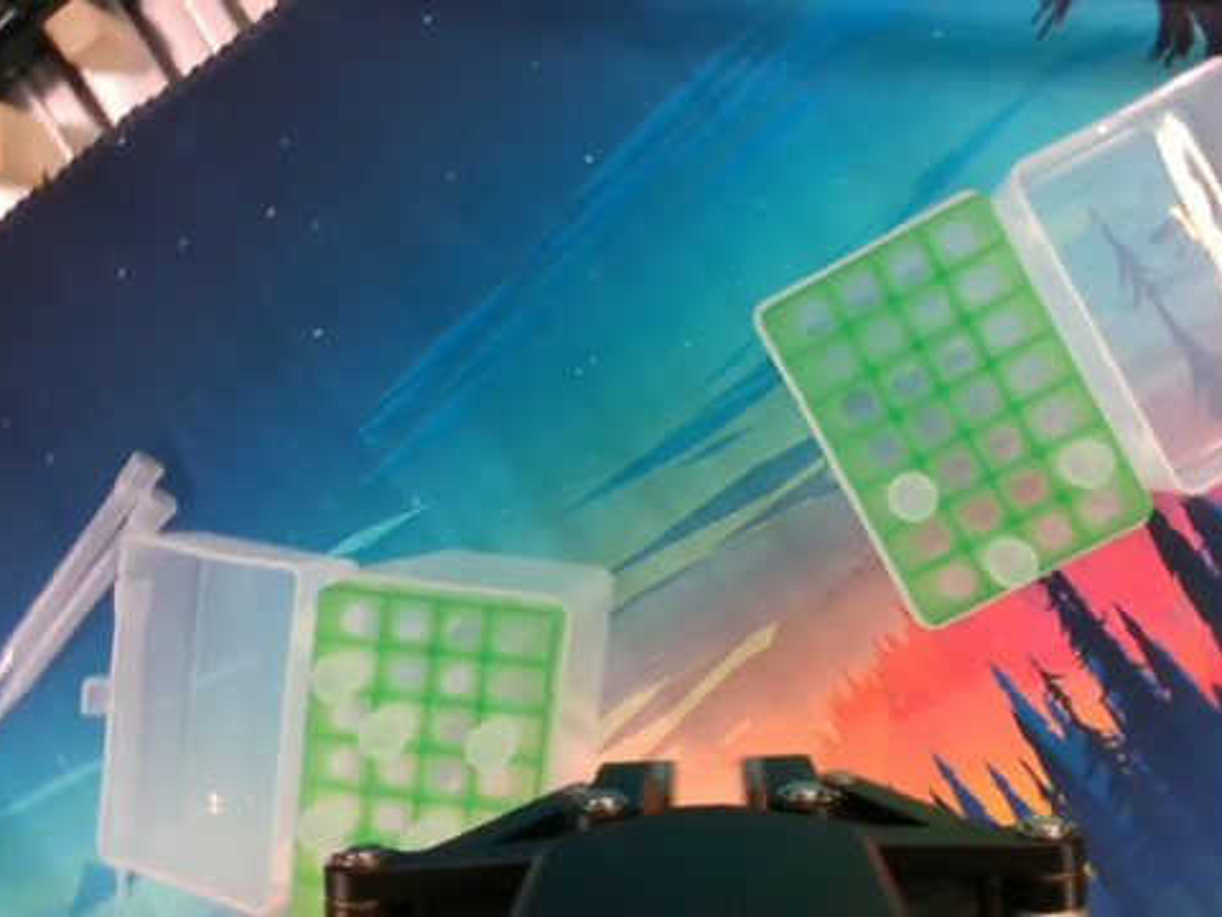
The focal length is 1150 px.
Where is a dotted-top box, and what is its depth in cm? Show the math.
Location: (968, 441)
Opposite edges: (863, 250), (1042, 574)
Size in pixels = √((1042 - 863)² + (574 - 250)²) = 370 px
Real size ≈ 12.1 cm
Distance = focal length · real size / size in pixels = 1150 · 12.1 / 370 = 37.6 cm
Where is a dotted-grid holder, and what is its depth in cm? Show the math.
Location: (436, 658)
Opposite edges: (306, 744), (546, 770)
Size in pixels = √((546 - 306)² + (770 - 744)²) = 241 px
Real size ≈ 8.4 cm
Distance = focal length · real size / size in pixels = 1150 · 8.4 / 241 = 40.1 cm
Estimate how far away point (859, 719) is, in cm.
52.0
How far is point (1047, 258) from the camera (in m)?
0.384
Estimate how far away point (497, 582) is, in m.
0.526
